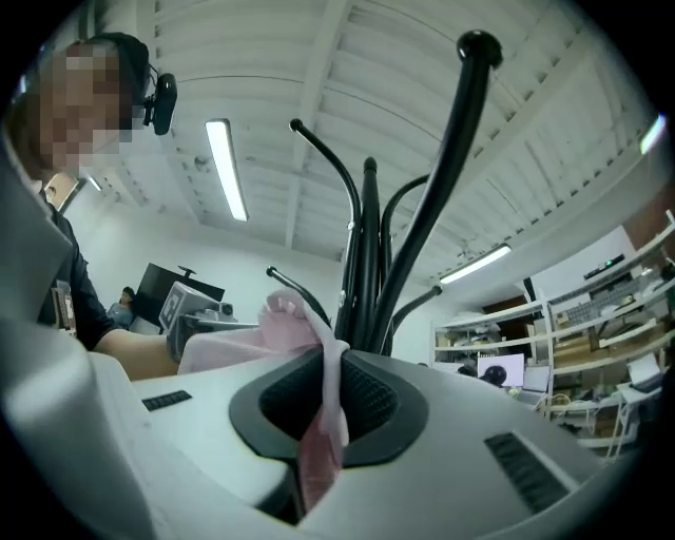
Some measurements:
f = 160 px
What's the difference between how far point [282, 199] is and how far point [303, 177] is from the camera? about 43 cm
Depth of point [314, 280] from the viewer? about 245 cm
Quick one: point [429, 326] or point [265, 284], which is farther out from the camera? point [429, 326]
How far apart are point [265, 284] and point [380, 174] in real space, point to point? about 203 cm
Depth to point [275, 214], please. about 212 cm
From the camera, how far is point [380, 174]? about 140 cm
